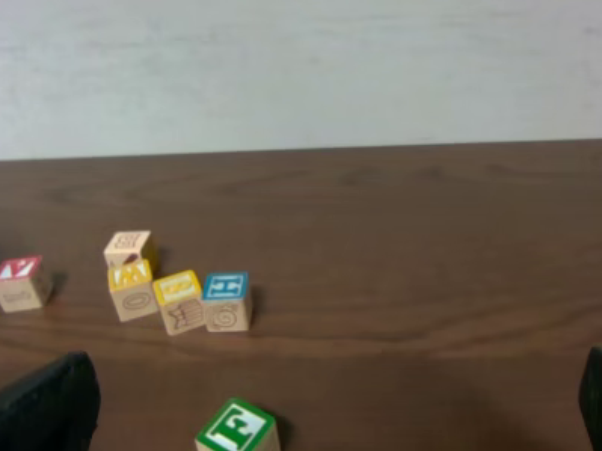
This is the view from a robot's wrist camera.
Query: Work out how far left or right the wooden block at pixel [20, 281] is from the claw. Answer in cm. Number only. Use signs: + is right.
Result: -23.3
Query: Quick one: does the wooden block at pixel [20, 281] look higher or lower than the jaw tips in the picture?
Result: higher
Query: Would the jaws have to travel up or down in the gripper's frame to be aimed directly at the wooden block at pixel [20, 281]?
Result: down
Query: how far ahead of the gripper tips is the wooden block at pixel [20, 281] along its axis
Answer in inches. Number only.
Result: 9.3
